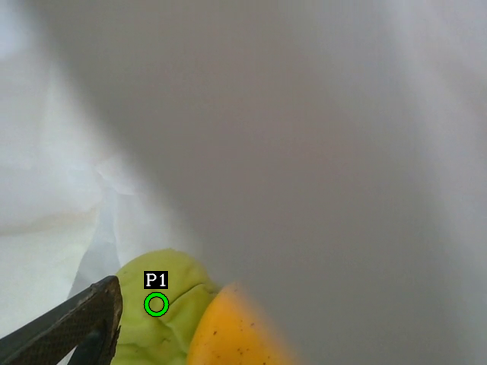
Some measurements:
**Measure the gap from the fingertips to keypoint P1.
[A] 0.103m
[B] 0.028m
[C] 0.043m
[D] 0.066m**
[D] 0.066m

